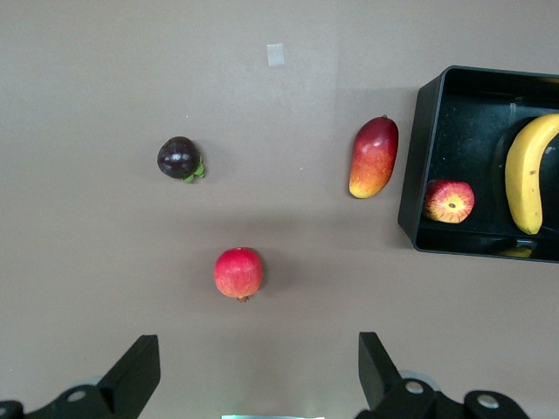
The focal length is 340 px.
Pixel (436,329) to pixel (178,296), how far, in mm? about 456 millimeters
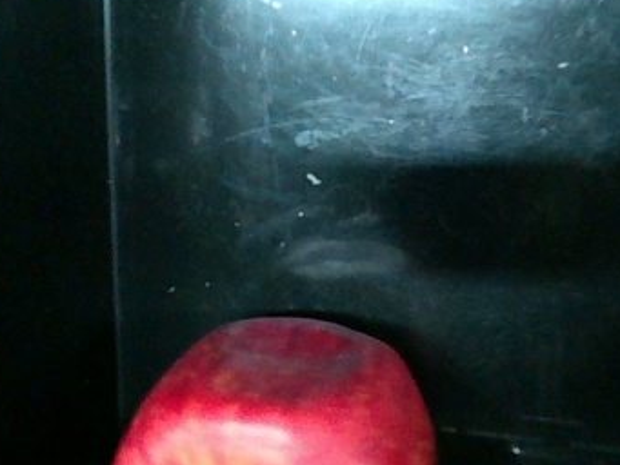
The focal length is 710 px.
Pixel (475,207) to pixel (553,302), how far, in mm? about 31 millimeters
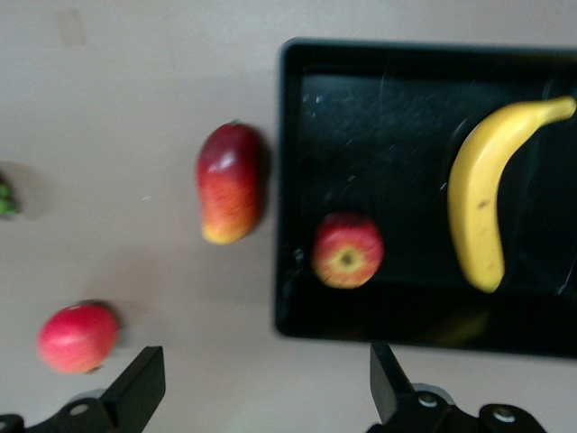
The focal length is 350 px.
Pixel (422,221) to pixel (105,97), how far, in mm? about 347 millimeters
